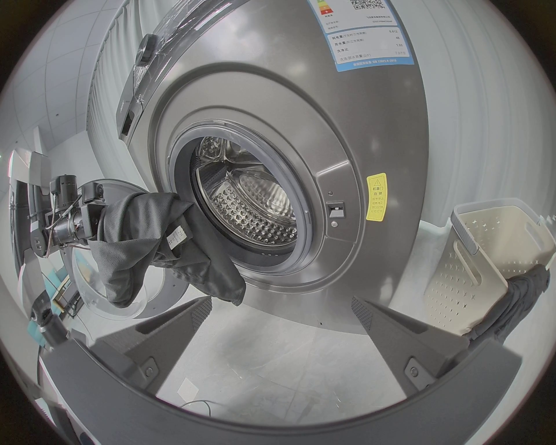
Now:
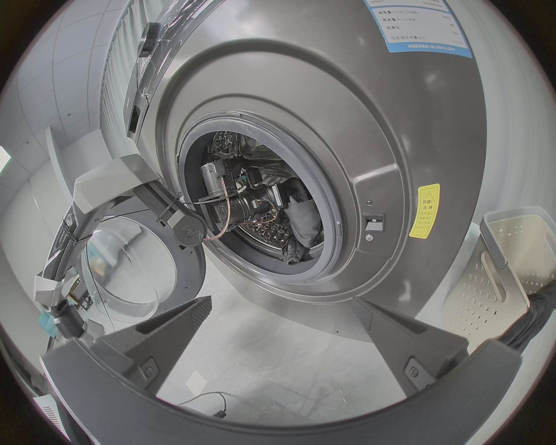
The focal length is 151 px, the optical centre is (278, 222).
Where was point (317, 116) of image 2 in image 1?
[284, 125]
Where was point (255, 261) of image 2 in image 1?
[238, 256]
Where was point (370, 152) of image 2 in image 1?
[326, 151]
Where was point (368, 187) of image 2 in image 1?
[327, 180]
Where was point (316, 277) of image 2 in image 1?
[293, 266]
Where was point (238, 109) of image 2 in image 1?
[222, 119]
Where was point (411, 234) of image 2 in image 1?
[368, 217]
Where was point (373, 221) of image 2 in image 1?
[336, 209]
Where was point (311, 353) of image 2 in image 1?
[298, 346]
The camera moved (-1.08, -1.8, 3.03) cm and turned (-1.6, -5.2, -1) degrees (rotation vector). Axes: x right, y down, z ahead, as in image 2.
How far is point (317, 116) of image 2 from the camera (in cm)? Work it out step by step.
In image 1: (284, 125)
Lens distortion: too large to triangulate
Depth by eye ≈ 10.6 cm
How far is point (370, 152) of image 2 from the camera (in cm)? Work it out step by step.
In image 1: (326, 151)
Lens distortion: too large to triangulate
Depth by eye ≈ 10.2 cm
